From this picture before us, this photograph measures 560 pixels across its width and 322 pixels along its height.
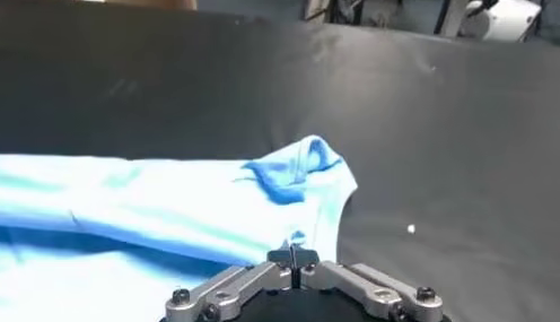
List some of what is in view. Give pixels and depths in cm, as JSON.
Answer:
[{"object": "fabric", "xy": [79, 235], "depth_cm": 25.1}, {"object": "sleeve", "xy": [299, 166], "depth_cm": 29.7}]

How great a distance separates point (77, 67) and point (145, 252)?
0.984 feet

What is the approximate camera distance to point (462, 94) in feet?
1.41

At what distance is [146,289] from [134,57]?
1.039 ft

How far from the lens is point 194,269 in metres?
0.26

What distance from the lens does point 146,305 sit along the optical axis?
24.4 cm

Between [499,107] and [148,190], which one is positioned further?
[499,107]

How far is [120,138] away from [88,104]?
0.07 metres

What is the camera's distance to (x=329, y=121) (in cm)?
37.9

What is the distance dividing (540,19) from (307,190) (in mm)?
3208

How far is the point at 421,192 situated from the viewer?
311mm

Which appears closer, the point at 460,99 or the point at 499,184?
the point at 499,184

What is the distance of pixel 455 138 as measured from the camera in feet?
1.21

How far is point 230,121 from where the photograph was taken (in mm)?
371

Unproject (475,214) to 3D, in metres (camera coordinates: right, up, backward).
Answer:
(0.156, -0.042, -0.297)

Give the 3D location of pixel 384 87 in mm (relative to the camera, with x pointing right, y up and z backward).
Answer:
(120, 85, -433)

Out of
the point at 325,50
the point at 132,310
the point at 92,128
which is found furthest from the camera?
the point at 325,50

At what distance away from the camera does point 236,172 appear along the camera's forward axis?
0.30 metres
